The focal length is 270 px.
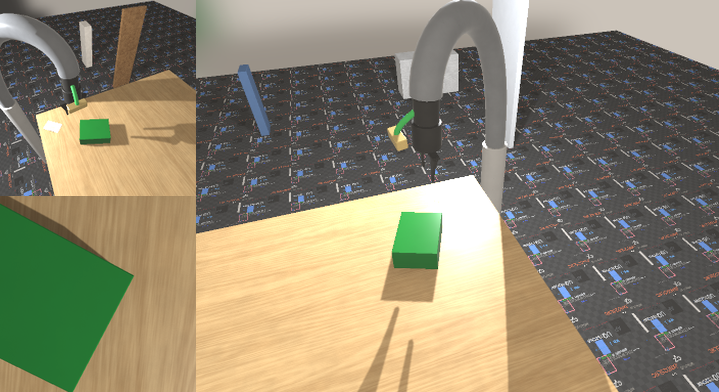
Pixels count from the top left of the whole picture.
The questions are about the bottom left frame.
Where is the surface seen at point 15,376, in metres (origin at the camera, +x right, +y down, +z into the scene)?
(-0.084, 0.084, 0.279)

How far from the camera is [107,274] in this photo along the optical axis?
0.216 meters

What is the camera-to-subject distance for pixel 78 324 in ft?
0.715

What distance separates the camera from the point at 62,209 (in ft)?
0.896

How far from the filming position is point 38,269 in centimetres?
21.9

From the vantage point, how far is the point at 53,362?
220 mm

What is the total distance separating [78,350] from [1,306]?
0.225ft

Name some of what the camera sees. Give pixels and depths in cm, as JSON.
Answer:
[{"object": "box", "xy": [17, 290], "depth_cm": 22.0}]

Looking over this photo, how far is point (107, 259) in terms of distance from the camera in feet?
0.891

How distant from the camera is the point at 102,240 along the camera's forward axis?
272 mm

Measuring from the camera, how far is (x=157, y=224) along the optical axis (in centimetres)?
26.8

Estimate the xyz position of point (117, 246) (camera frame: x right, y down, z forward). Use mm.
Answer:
(19, -46, 271)
